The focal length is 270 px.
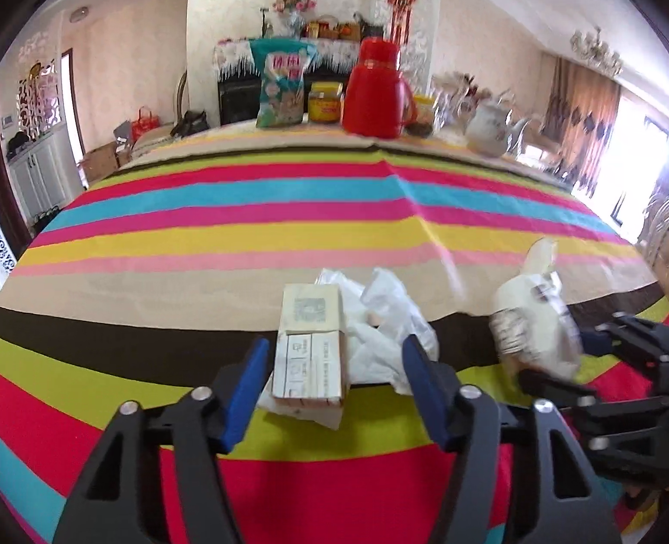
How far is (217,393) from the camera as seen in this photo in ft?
0.247

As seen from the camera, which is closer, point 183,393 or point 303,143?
point 183,393

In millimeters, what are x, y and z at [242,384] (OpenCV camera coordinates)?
(-32, 39, 82)

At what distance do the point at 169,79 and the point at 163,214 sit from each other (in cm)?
356.3

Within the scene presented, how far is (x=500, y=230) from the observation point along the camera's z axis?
27.5cm

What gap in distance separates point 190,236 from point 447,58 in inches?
139.24

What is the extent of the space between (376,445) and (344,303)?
0.263ft

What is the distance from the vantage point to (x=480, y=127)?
19.50 inches

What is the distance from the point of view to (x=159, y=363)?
0.135m

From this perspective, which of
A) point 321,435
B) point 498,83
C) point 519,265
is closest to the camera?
point 321,435

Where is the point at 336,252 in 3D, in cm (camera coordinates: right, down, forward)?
(0.2, -1.7, 22.3)

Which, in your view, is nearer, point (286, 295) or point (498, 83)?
point (286, 295)

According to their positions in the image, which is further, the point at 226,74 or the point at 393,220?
the point at 226,74

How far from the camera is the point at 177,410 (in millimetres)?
62

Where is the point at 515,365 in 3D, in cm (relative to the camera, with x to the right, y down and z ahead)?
(9.9, 5.1, 11.4)

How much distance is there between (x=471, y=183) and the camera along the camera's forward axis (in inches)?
14.59

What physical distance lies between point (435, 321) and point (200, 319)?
0.164 meters

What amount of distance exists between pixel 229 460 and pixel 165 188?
0.349 metres

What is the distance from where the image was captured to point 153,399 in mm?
118

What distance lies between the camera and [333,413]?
4.31 inches

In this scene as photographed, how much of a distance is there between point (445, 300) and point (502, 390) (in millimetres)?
82

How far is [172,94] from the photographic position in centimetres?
233.9

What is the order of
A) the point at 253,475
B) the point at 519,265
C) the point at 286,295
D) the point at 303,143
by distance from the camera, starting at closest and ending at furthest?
the point at 253,475 < the point at 286,295 < the point at 519,265 < the point at 303,143
